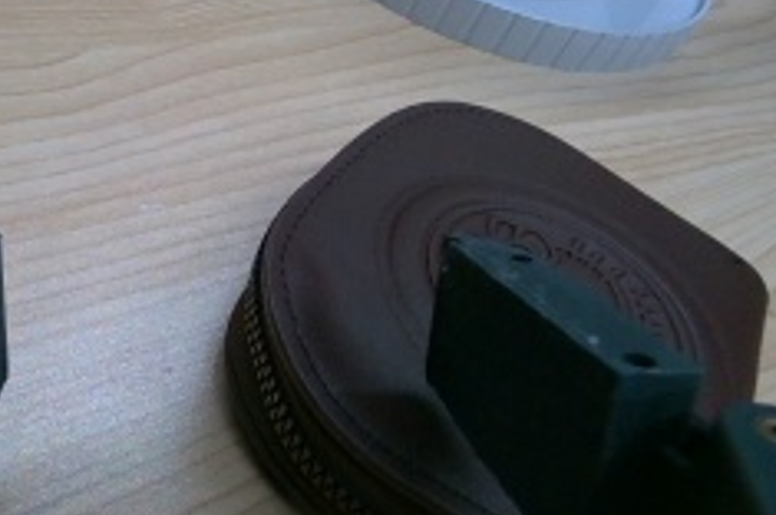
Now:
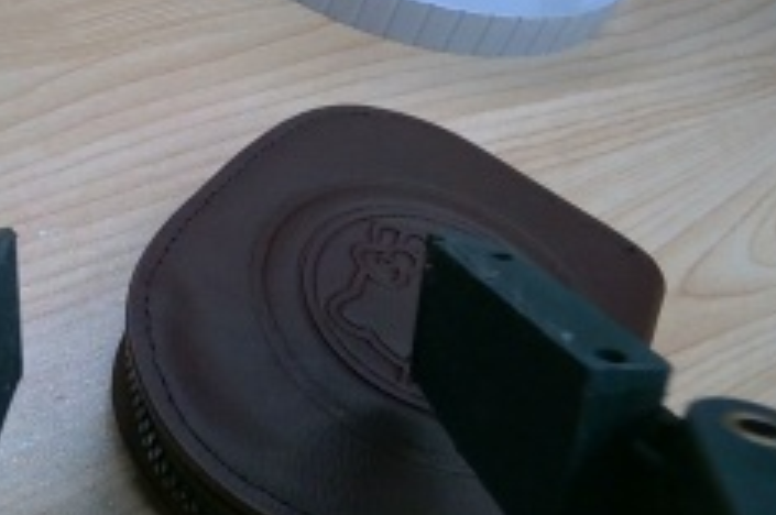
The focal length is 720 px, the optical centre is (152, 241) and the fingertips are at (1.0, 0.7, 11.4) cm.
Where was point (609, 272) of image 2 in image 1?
[714, 280]
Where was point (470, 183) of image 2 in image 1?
[578, 186]
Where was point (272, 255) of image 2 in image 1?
[396, 239]
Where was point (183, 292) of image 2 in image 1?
[315, 268]
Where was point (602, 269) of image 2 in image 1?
[708, 277]
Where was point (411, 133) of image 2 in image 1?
[516, 134]
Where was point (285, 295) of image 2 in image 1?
[412, 278]
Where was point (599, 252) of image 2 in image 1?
[703, 261]
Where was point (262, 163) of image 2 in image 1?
[377, 151]
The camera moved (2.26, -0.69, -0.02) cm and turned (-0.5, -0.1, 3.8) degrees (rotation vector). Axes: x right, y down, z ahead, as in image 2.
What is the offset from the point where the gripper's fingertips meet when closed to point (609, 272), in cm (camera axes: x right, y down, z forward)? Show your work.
Same point in image 1: (714, 280)
Lens distortion: small
Corrected for the turn = (714, 280) rotated by (0.5, 0.1, -3.8) degrees = (717, 236)
Disparity in x = 717 - 609 = 108 px
Pixels from centre = 717 - 152 = 565 px
Depth = (focal length × move right - pixels from centre × move ahead) / disparity = (720 × 2.26 - 565 × (-0.02)) / 108 = (1627.2 - (-11.3)) / 108 = 1638.5 / 108 = 15.2 cm
Right of the camera = (x - centre x) × depth / focal length = (609 - 152) × 15.2 / 720 = 9.6 cm
Down from the camera = (y - centre y) × depth / focal length = (272 - 241) × 15.2 / 720 = 0.7 cm
Offset = (right, down, depth) - fingertips = (9.6, 0.7, 15.2) - (1.0, 0.7, 11.4) = (8.6, 0.0, 3.8) cm
Between the fingers? no
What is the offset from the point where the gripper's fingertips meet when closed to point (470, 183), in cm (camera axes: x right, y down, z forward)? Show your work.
Same point in image 1: (578, 186)
Lens distortion: small
Corrected for the turn = (578, 186) rotated by (0.5, 0.1, -3.8) degrees = (575, 151)
Disparity in x = 575 - 470 = 105 px
Pixels from centre = 575 - 152 = 423 px
Depth = (focal length × move right - pixels from centre × move ahead) / disparity = (720 × 2.26 - 423 × (-0.02)) / 105 = (1627.2 - (-8.46)) / 105 = 1635.66 / 105 = 15.6 cm
Right of the camera = (x - centre x) × depth / focal length = (470 - 152) × 15.6 / 720 = 6.9 cm
Down from the camera = (y - centre y) × depth / focal length = (183 - 241) × 15.6 / 720 = -1.3 cm
Offset = (right, down, depth) - fingertips = (6.9, -1.3, 15.6) - (1.0, 0.7, 11.4) = (5.9, -2.0, 4.2) cm
Between the fingers? no
